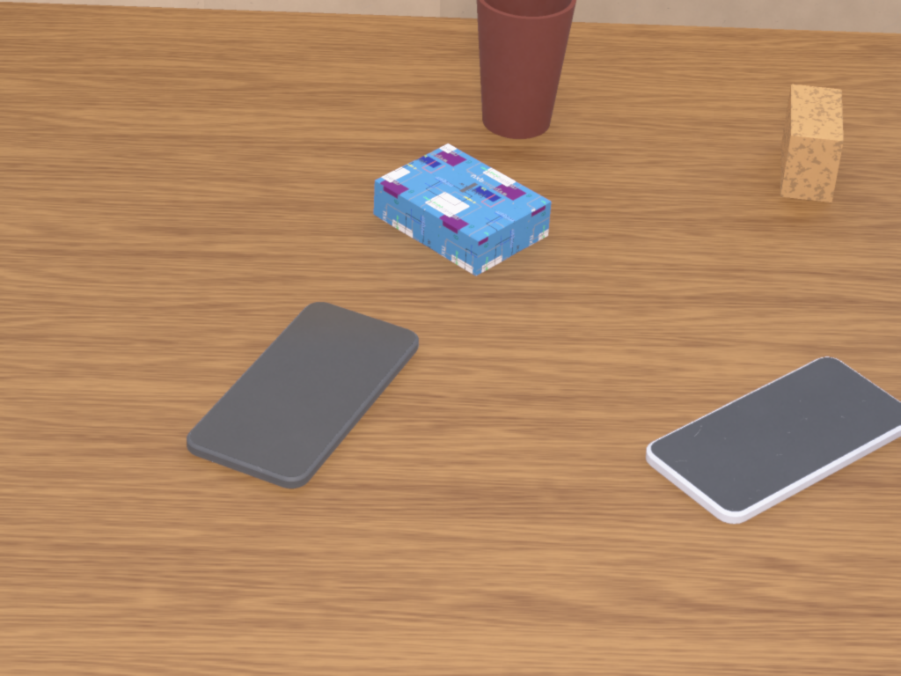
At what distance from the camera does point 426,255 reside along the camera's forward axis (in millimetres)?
1341

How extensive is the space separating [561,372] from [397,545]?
0.18m

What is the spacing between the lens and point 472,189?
4.442 feet

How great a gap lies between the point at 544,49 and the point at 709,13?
29.5 centimetres

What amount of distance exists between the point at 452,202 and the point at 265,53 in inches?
10.33

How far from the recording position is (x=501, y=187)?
4.453 feet

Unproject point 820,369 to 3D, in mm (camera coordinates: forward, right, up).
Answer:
(1254, 217, -18)

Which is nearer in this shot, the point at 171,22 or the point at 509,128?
the point at 509,128

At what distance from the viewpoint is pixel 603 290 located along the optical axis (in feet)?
4.33

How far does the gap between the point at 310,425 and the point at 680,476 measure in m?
0.21

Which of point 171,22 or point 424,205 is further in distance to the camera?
point 171,22

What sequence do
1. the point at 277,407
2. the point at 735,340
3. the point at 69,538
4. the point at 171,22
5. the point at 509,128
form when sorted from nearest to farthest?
the point at 69,538
the point at 277,407
the point at 735,340
the point at 509,128
the point at 171,22

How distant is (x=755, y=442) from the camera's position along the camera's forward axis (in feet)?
3.93

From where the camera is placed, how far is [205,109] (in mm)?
1468

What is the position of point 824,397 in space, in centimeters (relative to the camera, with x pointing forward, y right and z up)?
(123.3, 21.5, -3.4)

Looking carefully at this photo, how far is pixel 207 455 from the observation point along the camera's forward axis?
1170mm

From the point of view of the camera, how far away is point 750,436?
120.2 centimetres
